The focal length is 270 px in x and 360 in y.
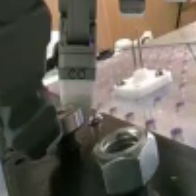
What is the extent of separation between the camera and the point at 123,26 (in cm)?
294.3

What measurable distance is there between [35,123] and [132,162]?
0.040m

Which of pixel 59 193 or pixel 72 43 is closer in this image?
pixel 59 193

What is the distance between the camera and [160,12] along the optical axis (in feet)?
10.425

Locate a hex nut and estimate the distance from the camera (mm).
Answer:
(127,160), 74 mm

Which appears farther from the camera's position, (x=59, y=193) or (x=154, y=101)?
(x=154, y=101)

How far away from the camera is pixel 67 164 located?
132 mm

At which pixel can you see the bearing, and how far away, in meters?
(70, 119), 0.138 meters

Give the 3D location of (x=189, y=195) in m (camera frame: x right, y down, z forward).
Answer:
(0.029, 0.023, 0.083)

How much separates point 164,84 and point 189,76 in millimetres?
21

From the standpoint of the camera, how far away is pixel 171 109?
6.56 inches

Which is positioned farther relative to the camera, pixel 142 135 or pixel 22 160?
pixel 22 160

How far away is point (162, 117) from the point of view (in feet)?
0.525

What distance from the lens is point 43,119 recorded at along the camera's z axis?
0.326ft

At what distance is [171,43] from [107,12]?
252.7 cm

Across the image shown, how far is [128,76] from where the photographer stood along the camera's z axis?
287mm

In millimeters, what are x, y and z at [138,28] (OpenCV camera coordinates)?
(474, -609, 3046)

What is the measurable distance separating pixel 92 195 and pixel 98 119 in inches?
2.42

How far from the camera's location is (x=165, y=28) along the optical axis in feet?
10.621
